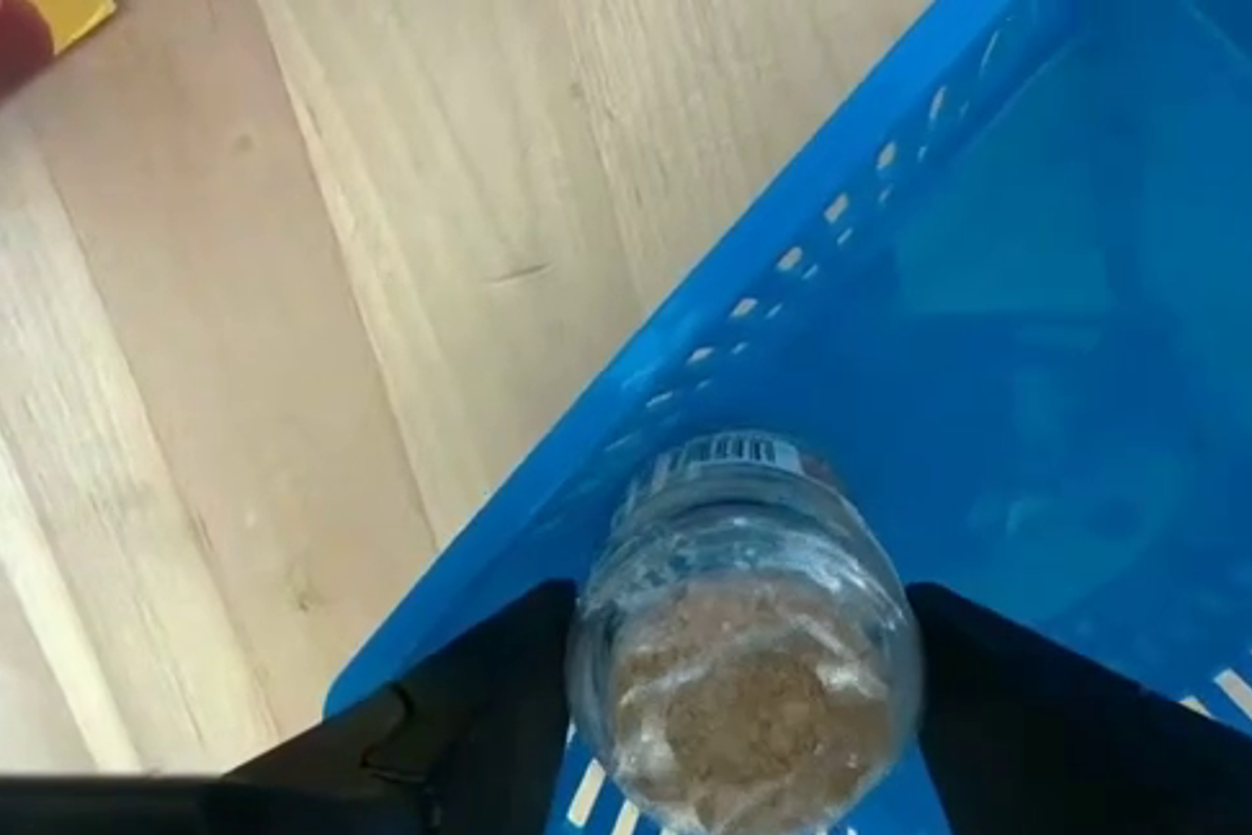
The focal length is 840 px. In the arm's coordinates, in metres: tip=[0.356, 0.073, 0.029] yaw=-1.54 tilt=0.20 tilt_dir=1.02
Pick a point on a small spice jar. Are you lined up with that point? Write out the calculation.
Small spice jar: pixel (745, 643)
Where the gripper would land: (736, 618)
Error right in the image ≈ 0.002 m
Error up in the image ≈ 0.010 m, ignoring height (the point only appears below the landing spot because of the viewpoint)
Image right, in the arm's axes = (cos(yaw), sin(yaw)) = (cos(-1.54), sin(-1.54)) = (0.031, -1.000)
Image up, in the arm's axes = (-sin(yaw), cos(yaw)) = (1.000, 0.031)
Move = error right × image right + error up × image up = 0.002 × (0.031, -1.000) + 0.010 × (1.000, 0.031) = (0.010, -0.002) m
Goal = tip + move = (0.356, 0.073) + (0.010, -0.002) = (0.366, 0.071) m
Length of the move = √(0.010² + (-0.002)²) = 0.010 m
Lined up (within 0.02 m)? 0.010 < 0.02, so yes
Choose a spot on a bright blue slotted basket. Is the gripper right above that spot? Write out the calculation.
Bright blue slotted basket: pixel (1090, 284)
Where the gripper would land: (736, 618)
Error right in the image ≈ 0.048 m
Error up in the image ≈ 0.043 m
Image right, in the arm's axes = (cos(yaw), sin(yaw)) = (cos(-1.54), sin(-1.54)) = (0.031, -1.000)
Image up, in the arm's axes = (-sin(yaw), cos(yaw)) = (1.000, 0.031)
Move = error right × image right + error up × image up = 0.048 × (0.031, -1.000) + 0.043 × (1.000, 0.031) = (0.044, -0.047) m
Goal = tip + move = (0.356, 0.073) + (0.044, -0.047) = (0.400, 0.026) m
Length of the move = √(0.044² + (-0.047)²) = 0.064 m
Lined up (within 0.02 m)? 0.064 ≥ 0.02, so no
